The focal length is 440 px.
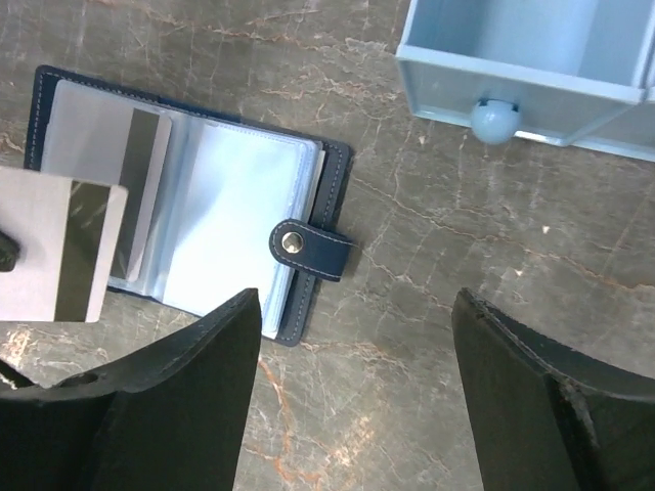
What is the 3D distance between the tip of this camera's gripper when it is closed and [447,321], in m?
0.08

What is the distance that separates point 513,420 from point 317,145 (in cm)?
15.4

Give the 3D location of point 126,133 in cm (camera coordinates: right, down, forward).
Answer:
(-9.8, -5.5, 22.4)

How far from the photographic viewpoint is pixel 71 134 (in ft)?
0.74

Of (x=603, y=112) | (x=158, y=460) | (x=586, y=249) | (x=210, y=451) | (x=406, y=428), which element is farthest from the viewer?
(x=406, y=428)

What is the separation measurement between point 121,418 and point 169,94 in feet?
0.68

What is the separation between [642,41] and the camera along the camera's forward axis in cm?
12.5

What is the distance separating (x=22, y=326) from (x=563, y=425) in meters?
0.29

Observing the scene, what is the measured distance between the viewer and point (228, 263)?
0.726 ft

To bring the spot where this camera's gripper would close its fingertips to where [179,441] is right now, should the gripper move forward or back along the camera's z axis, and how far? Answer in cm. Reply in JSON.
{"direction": "back", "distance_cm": 6.5}

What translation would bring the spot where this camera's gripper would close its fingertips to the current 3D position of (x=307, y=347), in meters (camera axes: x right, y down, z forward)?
(-0.020, 0.035, 0.079)

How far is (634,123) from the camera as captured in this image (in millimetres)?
146

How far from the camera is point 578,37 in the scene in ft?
0.63

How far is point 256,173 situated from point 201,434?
0.14m

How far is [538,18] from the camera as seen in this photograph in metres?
0.20

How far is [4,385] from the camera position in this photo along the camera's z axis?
0.27m

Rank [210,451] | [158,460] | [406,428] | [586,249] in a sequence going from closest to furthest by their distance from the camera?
[158,460], [210,451], [586,249], [406,428]

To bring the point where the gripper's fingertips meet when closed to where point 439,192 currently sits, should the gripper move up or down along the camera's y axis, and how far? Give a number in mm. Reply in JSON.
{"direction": "up", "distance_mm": 43}

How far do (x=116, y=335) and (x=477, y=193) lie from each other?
205mm

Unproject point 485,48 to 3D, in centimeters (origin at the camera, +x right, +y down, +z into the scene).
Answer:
(7.4, -9.2, 20.1)

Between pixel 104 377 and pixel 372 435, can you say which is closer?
pixel 104 377

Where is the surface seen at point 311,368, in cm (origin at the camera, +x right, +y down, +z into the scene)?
(-0.8, 6.3, 22.8)

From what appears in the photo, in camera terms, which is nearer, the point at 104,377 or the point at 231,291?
the point at 104,377

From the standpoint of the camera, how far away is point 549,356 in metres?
0.08

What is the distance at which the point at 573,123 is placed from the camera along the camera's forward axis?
16.3 cm

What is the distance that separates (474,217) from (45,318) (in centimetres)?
19.8

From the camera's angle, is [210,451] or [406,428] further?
[406,428]
